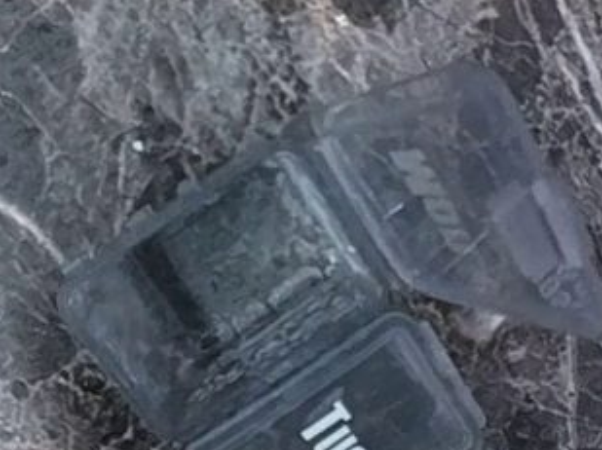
Say the depth of the spot at (191, 404). approximately 4.2 inches
What's the distance to the spot at (78, 435) from the camera position? approximately 4.2 inches
2 inches: is the spot at (205, 271) farther than that from the camera? yes
how far is it the spot at (164, 320) to the spot at (382, 256) approximately 1.5 inches
If I'm looking through this camera, how far away is the spot at (168, 320)? approximately 4.1 inches
Is the spot at (382, 256) in front of the spot at (359, 341), as seen from the camera? no
